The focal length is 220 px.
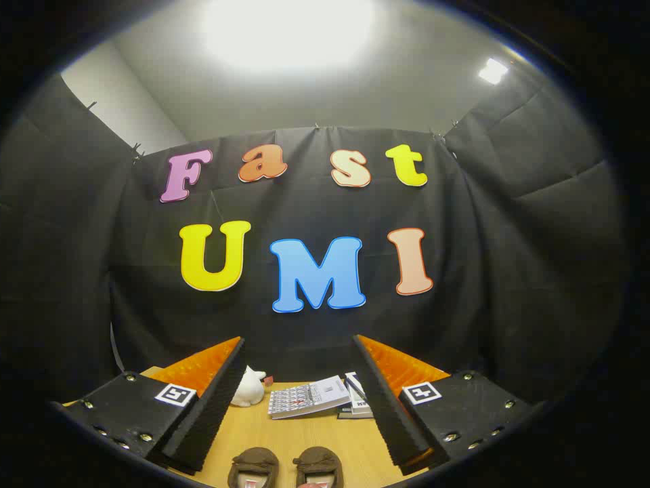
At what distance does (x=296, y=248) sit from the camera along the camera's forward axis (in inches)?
33.15

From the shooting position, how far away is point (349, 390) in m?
0.536

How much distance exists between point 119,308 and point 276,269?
83.8 cm

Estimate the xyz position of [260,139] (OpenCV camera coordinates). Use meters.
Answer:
(-0.315, -0.619, 0.995)

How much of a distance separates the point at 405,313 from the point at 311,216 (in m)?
0.587

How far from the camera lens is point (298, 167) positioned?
3.113 feet

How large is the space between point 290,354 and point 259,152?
1.032m

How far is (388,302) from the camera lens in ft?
2.693

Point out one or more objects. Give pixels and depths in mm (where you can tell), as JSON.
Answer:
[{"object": "open booklet", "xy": [309, 397], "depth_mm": 505}, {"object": "desk", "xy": [294, 434]}]

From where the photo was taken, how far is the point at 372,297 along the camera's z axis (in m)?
0.822

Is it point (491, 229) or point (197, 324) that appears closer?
point (197, 324)

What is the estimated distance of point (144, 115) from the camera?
4.205 feet

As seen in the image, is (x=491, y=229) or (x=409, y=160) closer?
(x=491, y=229)

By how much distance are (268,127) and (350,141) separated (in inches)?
65.78

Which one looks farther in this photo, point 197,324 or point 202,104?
point 202,104

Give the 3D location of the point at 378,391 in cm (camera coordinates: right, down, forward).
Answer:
(2.9, 8.3, 8.5)

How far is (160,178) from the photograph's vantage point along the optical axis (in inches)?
34.72

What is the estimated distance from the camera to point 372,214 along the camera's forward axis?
2.982ft
